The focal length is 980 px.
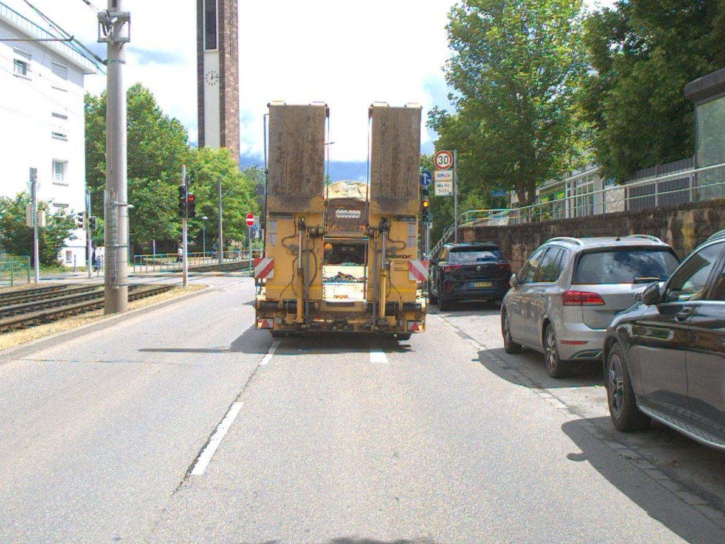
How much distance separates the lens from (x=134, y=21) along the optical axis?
21596 mm

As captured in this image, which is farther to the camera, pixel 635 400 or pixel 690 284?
pixel 635 400

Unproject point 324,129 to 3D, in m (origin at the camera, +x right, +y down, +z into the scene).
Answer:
(-0.56, -1.97, 14.24)

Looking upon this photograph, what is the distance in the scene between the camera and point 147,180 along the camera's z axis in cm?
7189

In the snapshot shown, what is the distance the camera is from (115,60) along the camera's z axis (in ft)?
70.6

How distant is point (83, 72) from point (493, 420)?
193 feet

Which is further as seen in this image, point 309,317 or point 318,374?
point 309,317

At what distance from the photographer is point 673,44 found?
24.1 metres

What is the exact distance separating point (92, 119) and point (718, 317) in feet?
238

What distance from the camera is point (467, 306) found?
80.4 feet

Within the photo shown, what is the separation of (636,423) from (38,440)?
4805 mm

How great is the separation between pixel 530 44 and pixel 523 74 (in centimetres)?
152

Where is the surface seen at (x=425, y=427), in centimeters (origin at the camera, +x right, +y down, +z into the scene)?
(55, 128, 855)

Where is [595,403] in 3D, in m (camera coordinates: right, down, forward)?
(2.29, 1.23, 9.70)

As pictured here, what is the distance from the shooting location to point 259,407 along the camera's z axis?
31.4 feet

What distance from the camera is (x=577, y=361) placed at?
1145 centimetres

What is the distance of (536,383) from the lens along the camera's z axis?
37.0 feet

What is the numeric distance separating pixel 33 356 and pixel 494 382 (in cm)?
626

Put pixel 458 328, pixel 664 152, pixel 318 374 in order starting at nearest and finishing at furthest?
pixel 318 374 < pixel 458 328 < pixel 664 152

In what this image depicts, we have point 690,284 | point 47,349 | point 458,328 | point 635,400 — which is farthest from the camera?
point 458,328

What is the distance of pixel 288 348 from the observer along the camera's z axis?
47.9 ft

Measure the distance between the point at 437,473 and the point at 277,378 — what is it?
16.1 ft

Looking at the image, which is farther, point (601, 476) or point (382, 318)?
point (382, 318)
